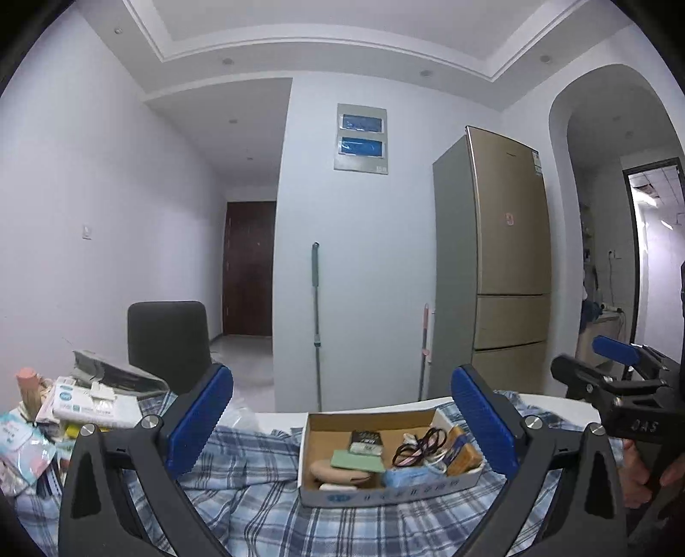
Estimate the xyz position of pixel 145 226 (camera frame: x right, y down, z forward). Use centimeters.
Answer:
(-168.2, -53.5, 174.6)

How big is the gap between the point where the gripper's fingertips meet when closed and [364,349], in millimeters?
1398

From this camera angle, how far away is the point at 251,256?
3950 mm

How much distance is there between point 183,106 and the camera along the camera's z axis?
5.001 ft

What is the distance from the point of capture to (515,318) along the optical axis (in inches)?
41.62

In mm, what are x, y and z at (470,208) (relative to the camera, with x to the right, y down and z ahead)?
(600, -381, 1089)

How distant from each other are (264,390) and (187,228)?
1.986 metres

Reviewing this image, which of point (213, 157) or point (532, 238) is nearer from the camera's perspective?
point (532, 238)

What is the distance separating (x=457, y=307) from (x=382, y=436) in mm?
996

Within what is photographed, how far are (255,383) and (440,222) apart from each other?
209.3 cm

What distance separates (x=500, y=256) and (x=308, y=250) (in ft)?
3.258

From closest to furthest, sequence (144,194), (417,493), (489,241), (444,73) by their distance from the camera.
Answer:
(417,493) < (489,241) < (444,73) < (144,194)

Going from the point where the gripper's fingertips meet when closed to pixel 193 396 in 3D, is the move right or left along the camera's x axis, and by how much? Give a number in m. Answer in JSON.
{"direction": "left", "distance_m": 0.055}

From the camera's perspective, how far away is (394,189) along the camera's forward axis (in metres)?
1.480

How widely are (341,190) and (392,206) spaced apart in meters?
0.313

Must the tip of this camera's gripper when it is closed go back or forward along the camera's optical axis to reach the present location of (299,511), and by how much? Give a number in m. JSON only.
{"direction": "forward", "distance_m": 0.098}

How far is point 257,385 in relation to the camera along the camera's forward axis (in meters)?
2.264

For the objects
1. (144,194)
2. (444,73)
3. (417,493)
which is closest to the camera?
(417,493)

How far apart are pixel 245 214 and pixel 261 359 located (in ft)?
7.622

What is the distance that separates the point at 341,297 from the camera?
4.813ft

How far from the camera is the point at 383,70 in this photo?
4.485 feet

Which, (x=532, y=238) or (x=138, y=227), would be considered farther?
(x=138, y=227)

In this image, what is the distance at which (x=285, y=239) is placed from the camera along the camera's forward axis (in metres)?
1.425

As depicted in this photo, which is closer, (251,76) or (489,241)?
(489,241)

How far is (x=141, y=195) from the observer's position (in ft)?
5.232

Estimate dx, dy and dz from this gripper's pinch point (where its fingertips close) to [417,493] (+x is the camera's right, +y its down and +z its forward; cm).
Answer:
(9.3, 21.8, 11.3)

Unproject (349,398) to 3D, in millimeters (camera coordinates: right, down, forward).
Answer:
(41, 650, 1484)
